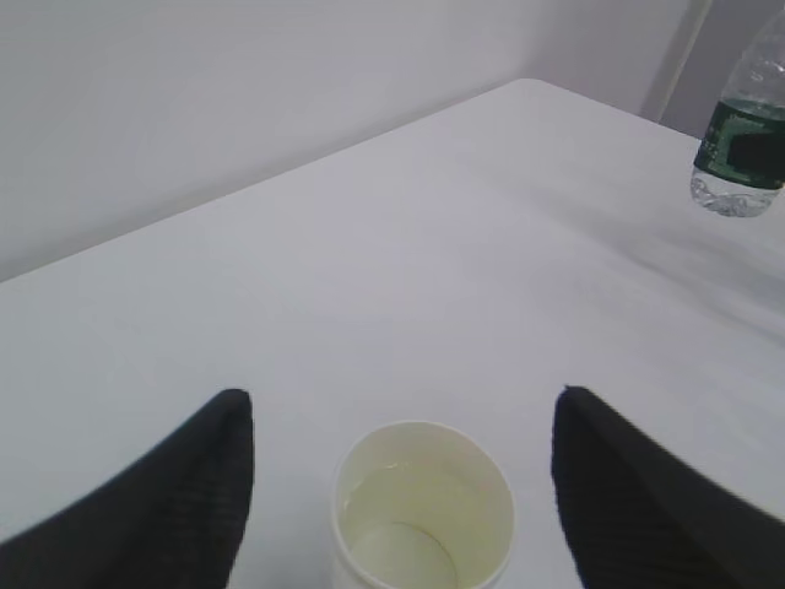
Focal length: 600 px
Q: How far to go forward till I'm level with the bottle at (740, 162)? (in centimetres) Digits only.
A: 34.3
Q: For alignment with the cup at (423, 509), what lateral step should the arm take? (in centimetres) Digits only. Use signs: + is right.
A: +1.2
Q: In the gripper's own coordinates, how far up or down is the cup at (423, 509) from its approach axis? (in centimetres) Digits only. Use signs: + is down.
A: +13.1
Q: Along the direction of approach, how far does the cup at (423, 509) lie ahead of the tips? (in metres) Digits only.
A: 0.123
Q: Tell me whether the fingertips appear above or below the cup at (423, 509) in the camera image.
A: Above.
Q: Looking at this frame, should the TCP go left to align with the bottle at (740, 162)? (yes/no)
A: No.
